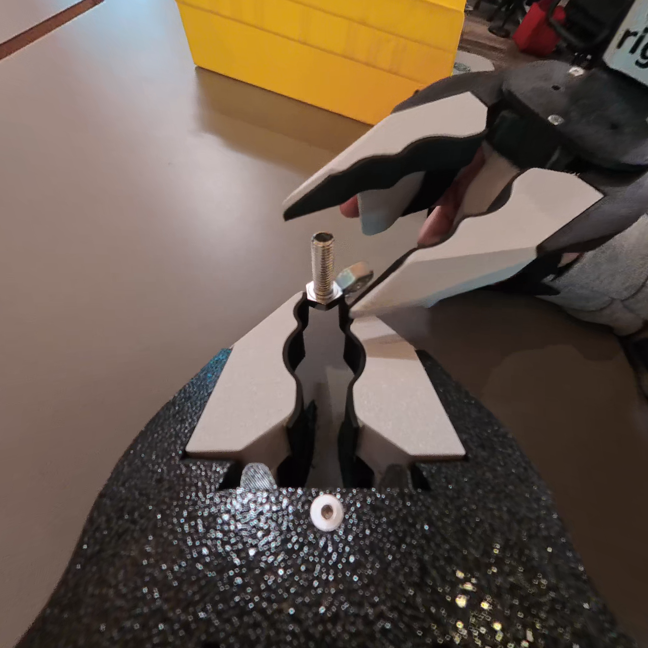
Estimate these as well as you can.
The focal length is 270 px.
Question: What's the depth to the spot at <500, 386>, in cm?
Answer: Approximately 18 centimetres.

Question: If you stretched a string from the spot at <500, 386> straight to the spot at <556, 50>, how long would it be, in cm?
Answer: ~443 centimetres

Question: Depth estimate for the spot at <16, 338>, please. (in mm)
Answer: Around 149 millimetres.

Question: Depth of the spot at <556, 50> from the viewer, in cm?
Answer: Maybe 276 centimetres.

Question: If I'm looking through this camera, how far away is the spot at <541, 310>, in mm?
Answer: The camera is 219 millimetres from the spot at <541, 310>.

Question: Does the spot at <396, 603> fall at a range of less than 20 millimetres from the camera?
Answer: no

